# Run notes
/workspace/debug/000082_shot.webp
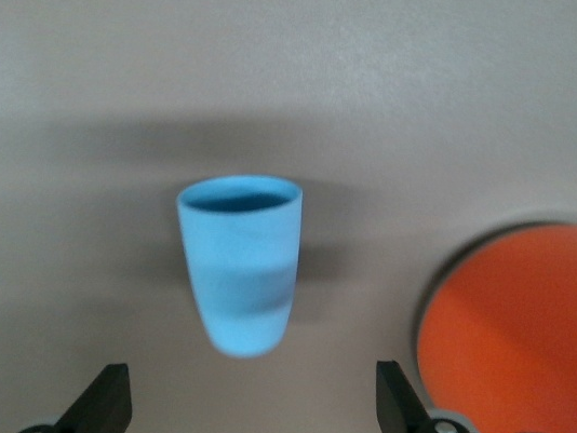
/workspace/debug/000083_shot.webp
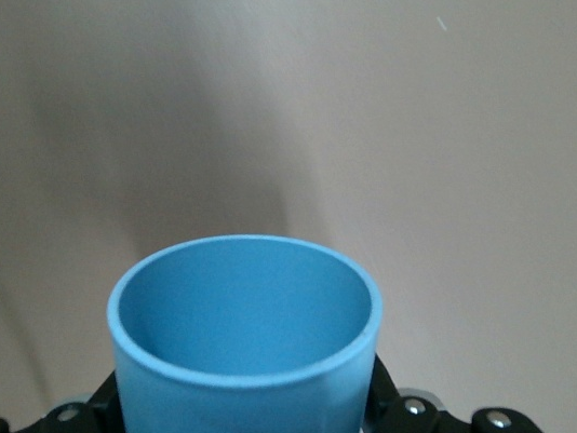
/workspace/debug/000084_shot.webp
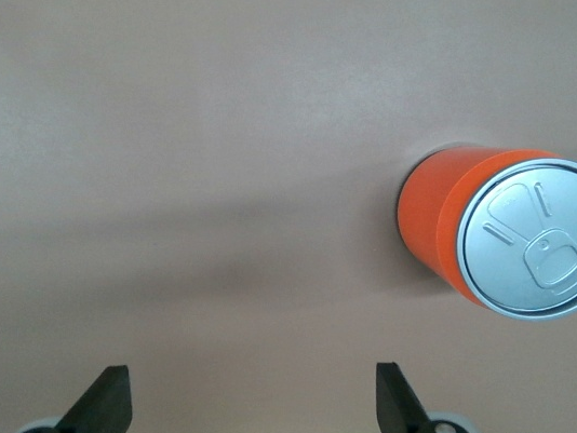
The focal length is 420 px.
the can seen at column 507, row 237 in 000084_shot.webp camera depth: 41.5 centimeters
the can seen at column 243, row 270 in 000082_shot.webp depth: 25.1 centimeters
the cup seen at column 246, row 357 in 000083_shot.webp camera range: 15.8 centimeters
